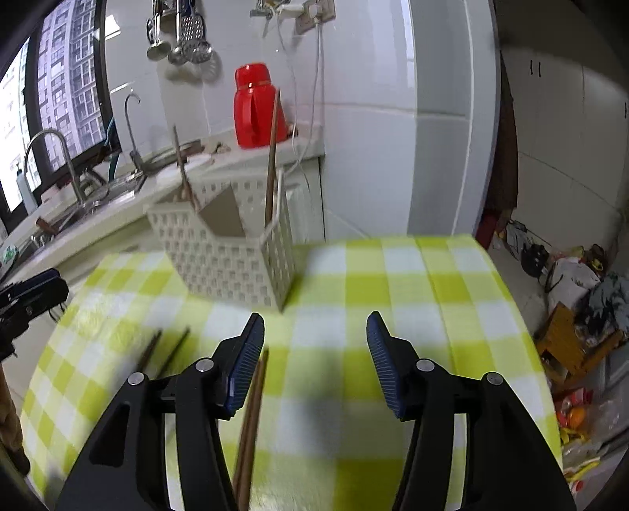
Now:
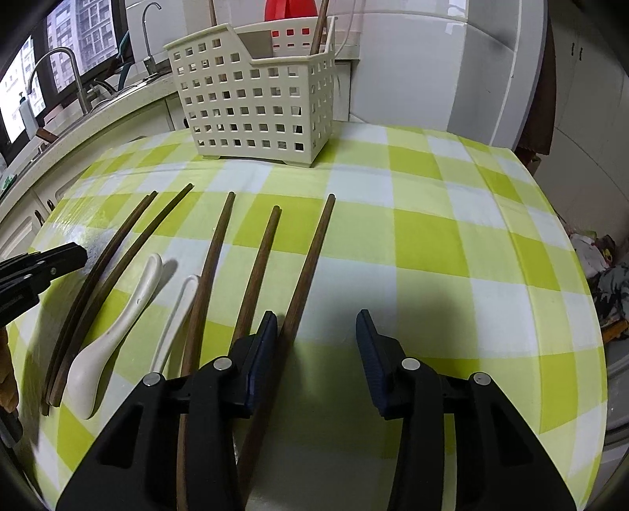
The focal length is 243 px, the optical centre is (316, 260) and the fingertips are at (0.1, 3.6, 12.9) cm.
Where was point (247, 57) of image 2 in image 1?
[212, 236]
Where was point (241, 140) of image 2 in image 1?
[221, 291]
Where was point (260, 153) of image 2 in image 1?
[238, 302]
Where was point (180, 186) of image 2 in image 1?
[180, 326]
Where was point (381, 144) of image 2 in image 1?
[340, 274]
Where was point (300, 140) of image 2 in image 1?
[267, 296]
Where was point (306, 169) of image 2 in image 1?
[276, 316]
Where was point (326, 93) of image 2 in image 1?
[284, 246]
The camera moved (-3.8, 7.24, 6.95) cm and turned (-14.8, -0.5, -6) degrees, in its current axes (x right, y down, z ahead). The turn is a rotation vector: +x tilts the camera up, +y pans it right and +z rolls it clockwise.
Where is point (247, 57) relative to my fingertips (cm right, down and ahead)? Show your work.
In image 1: (212, 236)
Lens distortion: too large to triangulate
Depth ≈ 13.7 cm
Right of the camera ≈ -5.5 cm
Down from the camera ≈ -16.1 cm
From the fingertips = (right, down, depth) − fingertips = (-5.5, -16.1, 13.7) − (0.1, 3.6, 12.9) = (-5.6, -19.7, 0.8) cm
Is that point where the fingertips would close? no
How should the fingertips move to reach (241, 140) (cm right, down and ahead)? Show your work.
In image 1: (221, 291)
Lens distortion: too large to triangulate
Depth ≈ 21.1 cm
Right of the camera ≈ -7.4 cm
Down from the camera ≈ -11.8 cm
From the fingertips = (right, down, depth) − fingertips = (-7.4, -11.8, 21.1) − (0.1, 3.6, 12.9) = (-7.5, -15.4, 8.2) cm
Is that point where the fingertips would close? no
